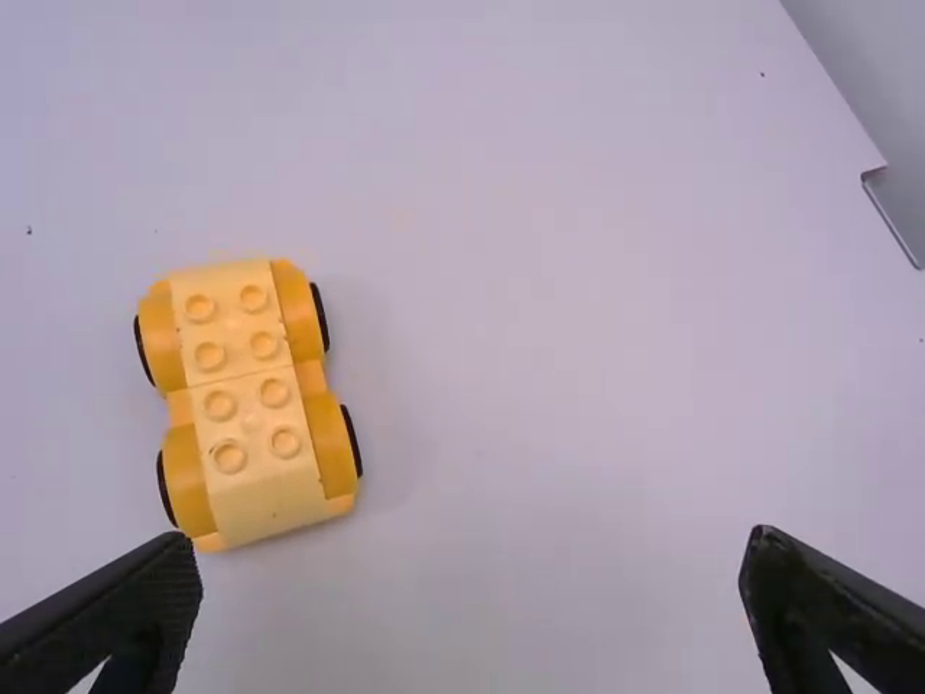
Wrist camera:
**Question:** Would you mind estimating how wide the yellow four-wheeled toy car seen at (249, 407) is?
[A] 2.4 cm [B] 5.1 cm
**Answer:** B

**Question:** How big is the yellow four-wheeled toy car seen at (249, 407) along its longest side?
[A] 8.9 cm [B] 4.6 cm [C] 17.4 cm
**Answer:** A

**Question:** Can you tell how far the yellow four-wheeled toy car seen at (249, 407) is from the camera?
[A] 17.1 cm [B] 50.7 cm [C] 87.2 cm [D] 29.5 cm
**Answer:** A

